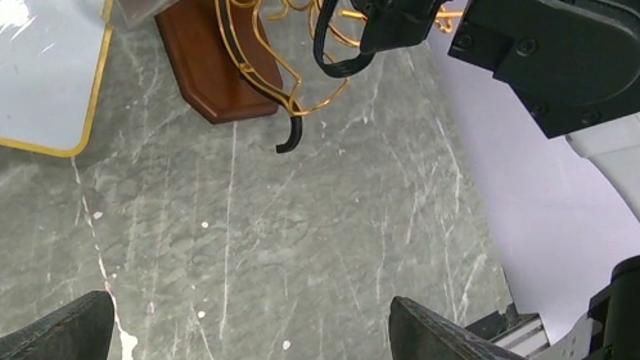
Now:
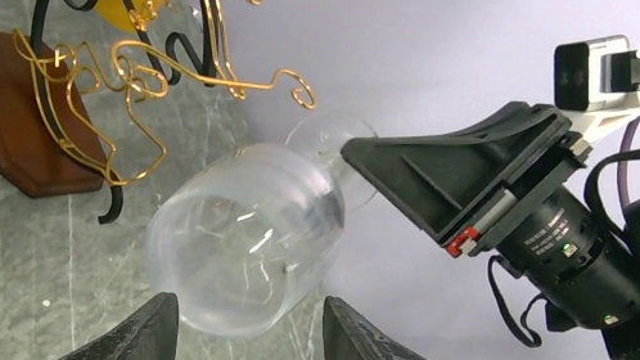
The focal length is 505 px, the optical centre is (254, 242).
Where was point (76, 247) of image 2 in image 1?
[237, 172]
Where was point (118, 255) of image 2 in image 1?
[277, 183]
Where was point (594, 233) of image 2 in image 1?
moved
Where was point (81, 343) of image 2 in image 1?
[233, 267]
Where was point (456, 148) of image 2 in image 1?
moved
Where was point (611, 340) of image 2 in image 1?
moved
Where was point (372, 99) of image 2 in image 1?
hidden
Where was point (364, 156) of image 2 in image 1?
hidden
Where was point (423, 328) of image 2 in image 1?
hidden
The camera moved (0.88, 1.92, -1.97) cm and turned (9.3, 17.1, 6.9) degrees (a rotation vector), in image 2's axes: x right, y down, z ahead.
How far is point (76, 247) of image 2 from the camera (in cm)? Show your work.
In image 1: (237, 172)
Lens distortion: small
Corrected for the turn = (237, 172) rotated by (-9.3, -17.1, -6.9) degrees = (77, 265)
Shift in y = 265 - 247 = 18 px
Pixels from centre = 265 - 242 = 23 px
Depth = (focal length × move down - pixels from centre × move ahead) / shift = (505 × 1.92 - 23 × (-1.97)) / 18 = (969.6 - (-45.31)) / 18 = 1014.91 / 18 = 56.4 cm
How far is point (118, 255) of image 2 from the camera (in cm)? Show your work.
In image 1: (277, 183)
Lens distortion: small
Corrected for the turn = (277, 183) rotated by (-9.3, -17.1, -6.9) degrees = (121, 272)
Shift in y = 272 - 255 = 17 px
Pixels from centre = 272 - 242 = 30 px
Depth = (focal length × move down - pixels from centre × move ahead) / shift = (505 × 1.92 - 30 × (-1.97)) / 17 = (969.6 - (-59.1)) / 17 = 1028.7 / 17 = 60.5 cm
